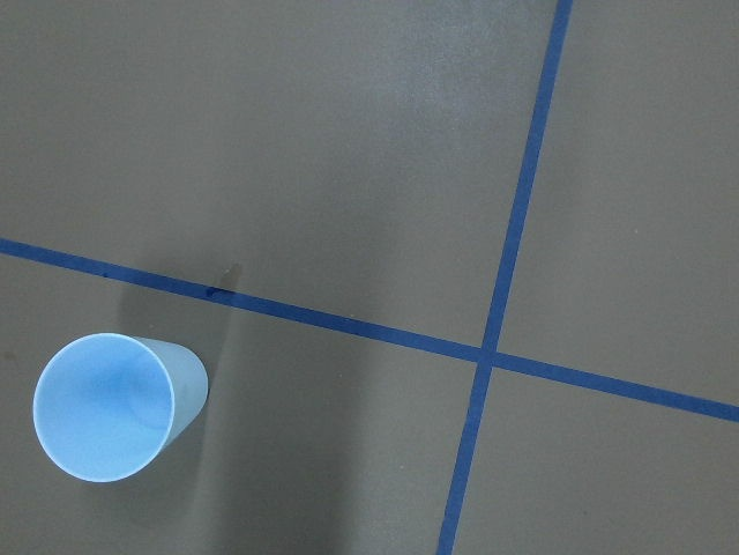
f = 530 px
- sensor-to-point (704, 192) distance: 13.7 inches.
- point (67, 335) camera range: 14.3 inches.
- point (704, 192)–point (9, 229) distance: 18.5 inches.
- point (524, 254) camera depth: 13.9 inches.
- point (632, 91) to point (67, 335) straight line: 16.3 inches.
